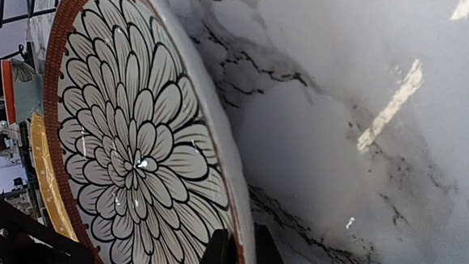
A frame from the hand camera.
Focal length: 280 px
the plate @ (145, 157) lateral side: left
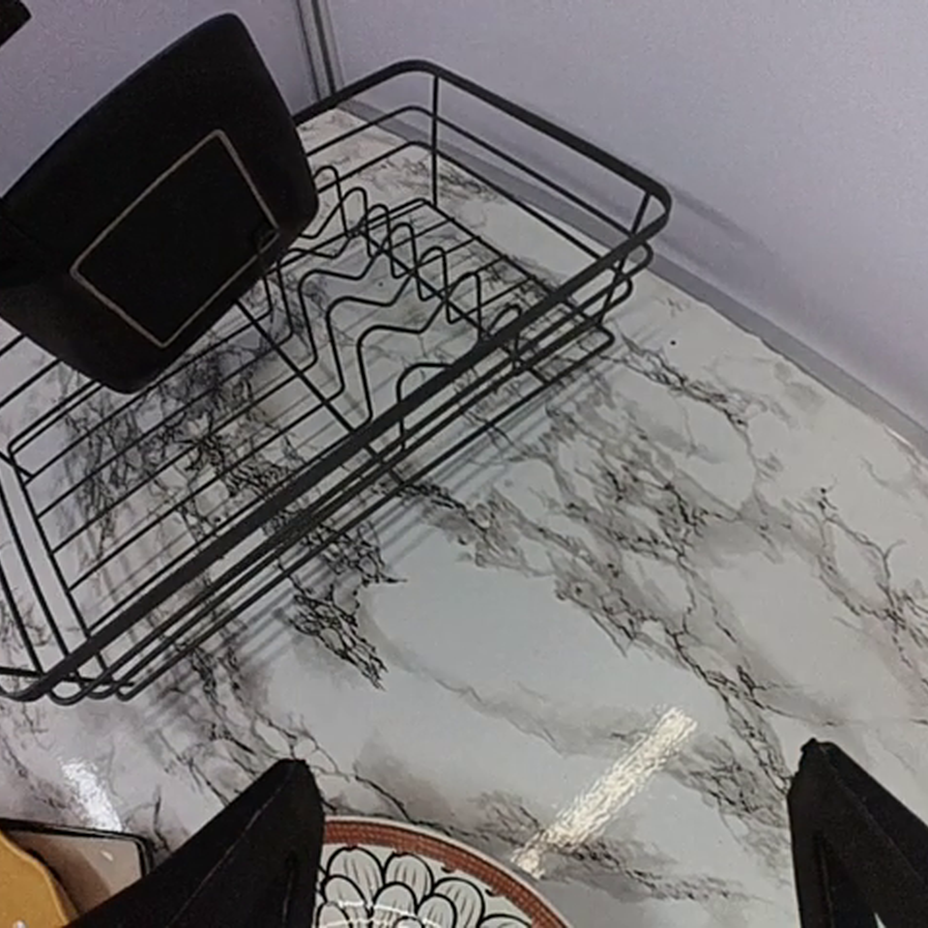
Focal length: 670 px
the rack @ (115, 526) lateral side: left
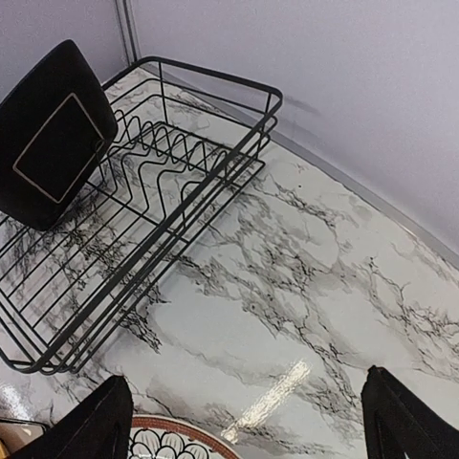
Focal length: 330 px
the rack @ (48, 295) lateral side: left
